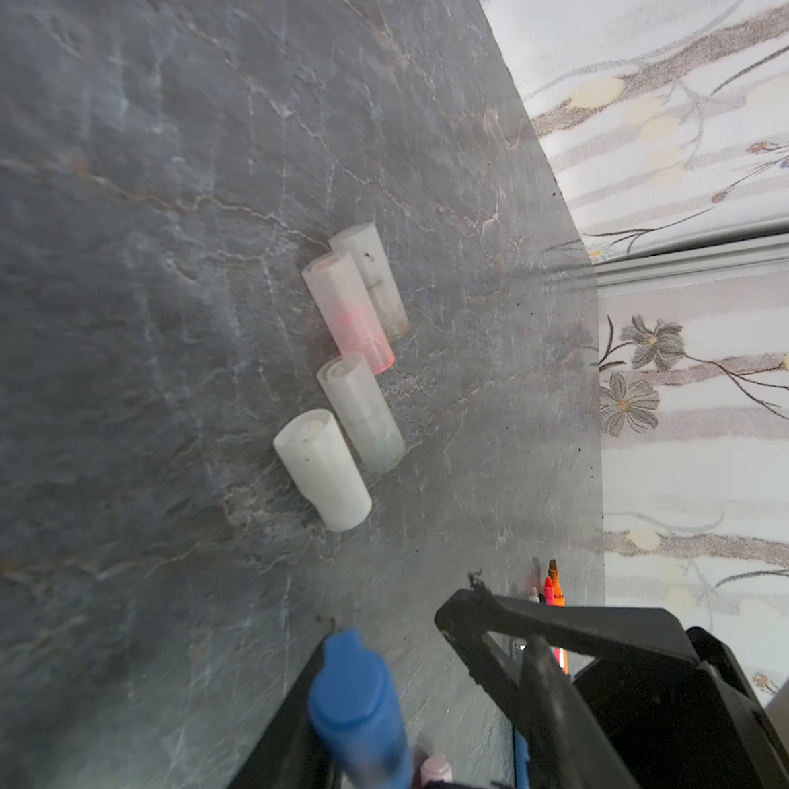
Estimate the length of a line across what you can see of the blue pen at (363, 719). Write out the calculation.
Actual span ≈ 1.3 cm
Edge pixels: (317, 733), (401, 708)
Apparent span = √((401 - 317)² + (733 - 708)²) = 88 px
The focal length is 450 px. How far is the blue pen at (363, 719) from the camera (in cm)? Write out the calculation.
Distance = focal length × actual span / apparent span = 450 × 1.3 / 88 = 6.6 cm
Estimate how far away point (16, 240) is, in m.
0.07
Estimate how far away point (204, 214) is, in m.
0.10
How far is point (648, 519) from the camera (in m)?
0.72
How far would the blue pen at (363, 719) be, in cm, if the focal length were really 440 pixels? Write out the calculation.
Distance = focal length × actual span / apparent span = 440 × 1.3 / 88 = 6.5 cm
